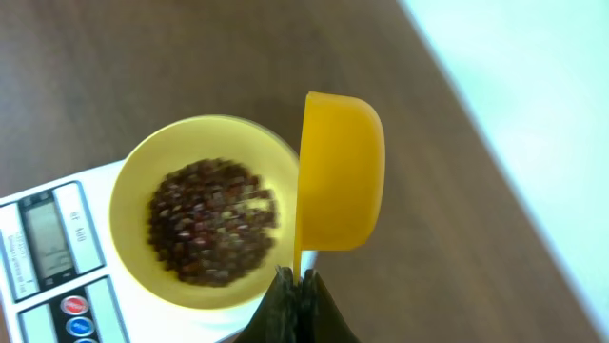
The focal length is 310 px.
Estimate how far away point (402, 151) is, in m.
0.348
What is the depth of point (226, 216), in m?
0.223
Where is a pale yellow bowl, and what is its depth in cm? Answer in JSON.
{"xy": [197, 138], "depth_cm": 21.5}
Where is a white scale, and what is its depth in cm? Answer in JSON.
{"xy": [74, 300], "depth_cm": 20.5}
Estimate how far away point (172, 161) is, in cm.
21.7
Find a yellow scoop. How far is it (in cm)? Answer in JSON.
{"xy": [341, 174], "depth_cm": 10.7}
